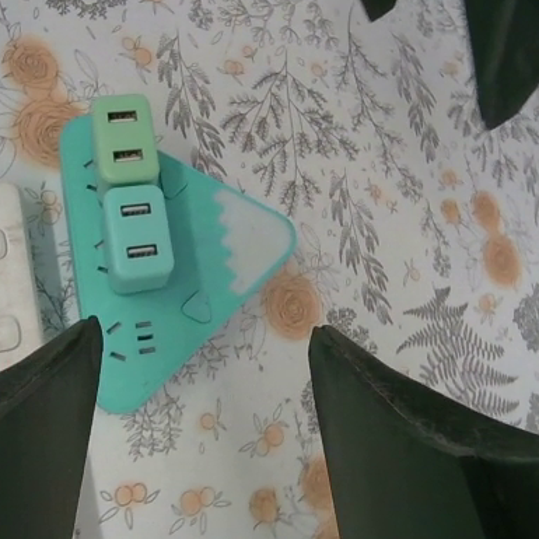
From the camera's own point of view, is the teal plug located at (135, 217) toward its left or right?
left
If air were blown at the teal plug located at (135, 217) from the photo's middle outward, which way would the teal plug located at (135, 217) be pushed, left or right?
left
